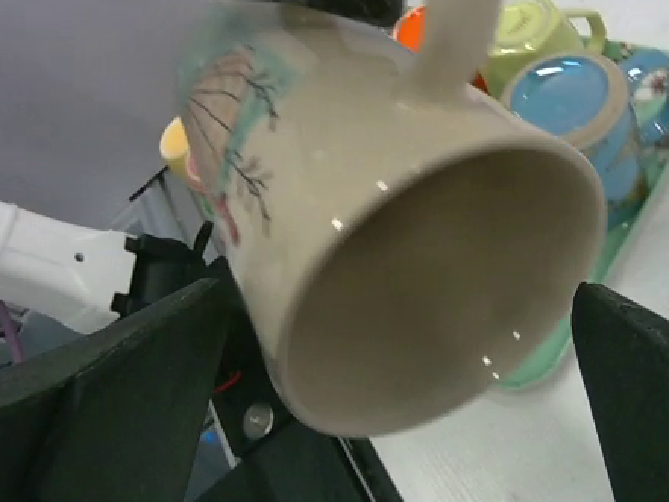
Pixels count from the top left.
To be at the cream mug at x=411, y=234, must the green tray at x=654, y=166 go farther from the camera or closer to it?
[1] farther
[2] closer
2
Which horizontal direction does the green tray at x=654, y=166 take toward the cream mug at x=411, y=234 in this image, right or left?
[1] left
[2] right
1
